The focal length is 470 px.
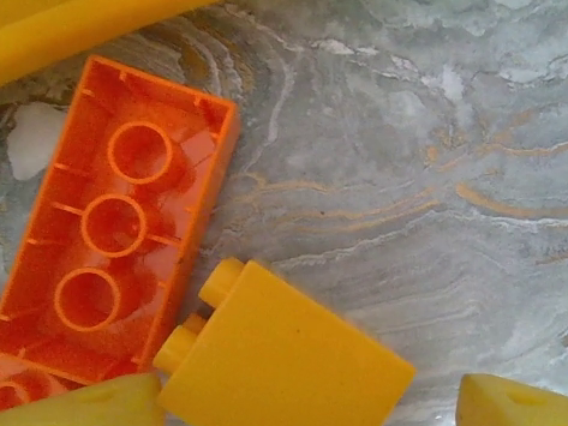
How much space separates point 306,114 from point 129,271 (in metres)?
0.06

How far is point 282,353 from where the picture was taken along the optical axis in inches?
3.42

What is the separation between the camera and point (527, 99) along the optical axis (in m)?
0.12

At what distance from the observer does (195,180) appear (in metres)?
0.11

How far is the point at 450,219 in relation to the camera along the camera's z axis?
0.397ft

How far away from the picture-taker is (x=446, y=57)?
0.12 m

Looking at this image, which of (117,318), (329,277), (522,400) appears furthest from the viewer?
(329,277)

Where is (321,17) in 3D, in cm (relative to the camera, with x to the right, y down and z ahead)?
(1.0, -5.1, 12.3)

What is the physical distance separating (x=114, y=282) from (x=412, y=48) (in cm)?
9.3

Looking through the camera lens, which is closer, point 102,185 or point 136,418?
point 136,418

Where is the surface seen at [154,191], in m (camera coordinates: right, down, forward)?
(-0.028, -0.005, 0.103)

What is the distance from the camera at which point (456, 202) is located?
4.78 inches

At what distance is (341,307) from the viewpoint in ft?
0.39

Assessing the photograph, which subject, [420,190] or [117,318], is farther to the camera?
[420,190]

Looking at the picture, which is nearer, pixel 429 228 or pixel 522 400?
pixel 522 400

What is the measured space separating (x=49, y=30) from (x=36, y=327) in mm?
59

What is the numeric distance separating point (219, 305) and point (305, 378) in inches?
0.84

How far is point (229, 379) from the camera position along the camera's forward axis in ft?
0.28

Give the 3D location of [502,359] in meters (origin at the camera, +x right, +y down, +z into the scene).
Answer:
(0.057, 0.038, 0.119)

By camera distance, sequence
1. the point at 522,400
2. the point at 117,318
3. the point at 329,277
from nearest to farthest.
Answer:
the point at 522,400 → the point at 117,318 → the point at 329,277

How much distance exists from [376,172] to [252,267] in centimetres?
4.9

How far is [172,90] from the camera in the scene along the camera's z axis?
0.10m

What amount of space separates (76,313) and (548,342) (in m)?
0.12
